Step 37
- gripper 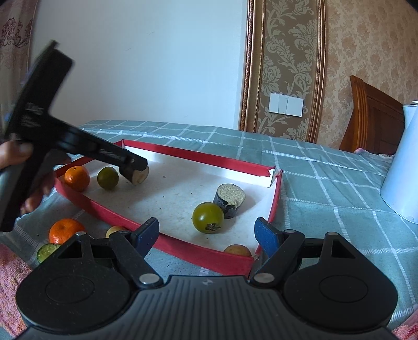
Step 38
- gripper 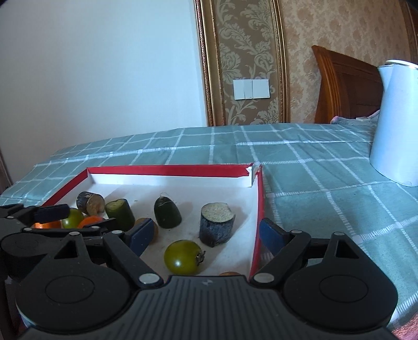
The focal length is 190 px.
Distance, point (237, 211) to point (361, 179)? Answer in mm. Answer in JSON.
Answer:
{"value_mm": 236}
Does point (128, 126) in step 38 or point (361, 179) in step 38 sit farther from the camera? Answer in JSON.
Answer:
{"value": "point (128, 126) in step 38"}
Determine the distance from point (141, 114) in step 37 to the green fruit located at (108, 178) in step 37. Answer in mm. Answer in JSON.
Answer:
{"value_mm": 711}
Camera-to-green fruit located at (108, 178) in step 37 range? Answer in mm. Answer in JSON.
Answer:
{"value_mm": 256}
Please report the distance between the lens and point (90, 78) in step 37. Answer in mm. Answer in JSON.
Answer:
{"value_mm": 774}
